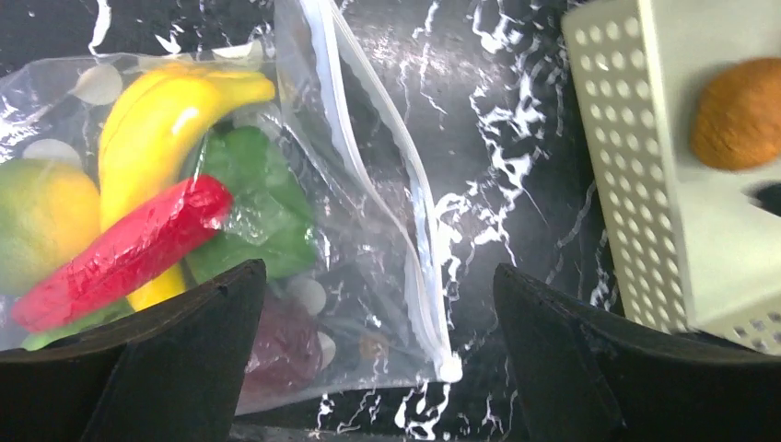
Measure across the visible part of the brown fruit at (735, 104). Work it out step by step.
Actual size ≈ 6.4 cm
Edge pixels: (735, 66), (735, 169)
Apparent size = 169 - 66 = 103 px
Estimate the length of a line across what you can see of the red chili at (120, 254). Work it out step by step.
Actual size ≈ 3.0 cm
Edge pixels: (105, 232), (142, 285)
Apparent size = √((142 - 105)² + (285 - 232)²) = 65 px
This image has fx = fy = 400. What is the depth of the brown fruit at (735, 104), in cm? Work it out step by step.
Distance from the camera = focal length · actual size / apparent size = 400 · 6.4 / 103 = 24.9 cm
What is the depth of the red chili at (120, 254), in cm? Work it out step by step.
Distance from the camera = focal length · actual size / apparent size = 400 · 3.0 / 65 = 18.5 cm
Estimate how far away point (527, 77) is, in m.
0.264
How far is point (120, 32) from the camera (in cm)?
22.5
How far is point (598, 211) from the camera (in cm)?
29.9
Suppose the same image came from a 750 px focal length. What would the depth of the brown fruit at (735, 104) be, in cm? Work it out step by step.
Distance from the camera = focal length · actual size / apparent size = 750 · 6.4 / 103 = 46.6 cm
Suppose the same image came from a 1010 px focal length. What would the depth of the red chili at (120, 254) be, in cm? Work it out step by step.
Distance from the camera = focal length · actual size / apparent size = 1010 · 3.0 / 65 = 46.6 cm
